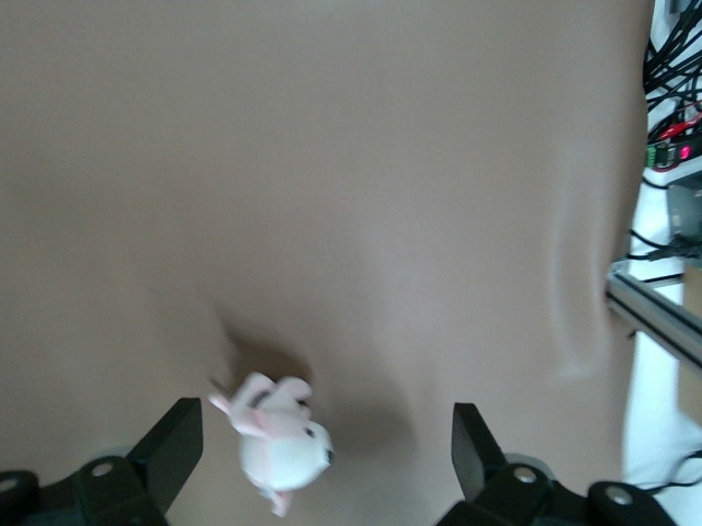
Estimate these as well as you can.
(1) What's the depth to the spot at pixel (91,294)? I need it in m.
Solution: around 0.575 m
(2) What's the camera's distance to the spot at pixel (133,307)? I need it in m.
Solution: around 0.585 m
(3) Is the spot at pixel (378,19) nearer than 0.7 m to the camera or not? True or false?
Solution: true
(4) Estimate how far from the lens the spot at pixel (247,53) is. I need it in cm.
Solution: around 46.3 cm
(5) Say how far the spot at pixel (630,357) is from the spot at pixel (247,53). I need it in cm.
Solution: around 68.5 cm
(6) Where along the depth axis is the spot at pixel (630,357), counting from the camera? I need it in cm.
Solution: around 65.0 cm
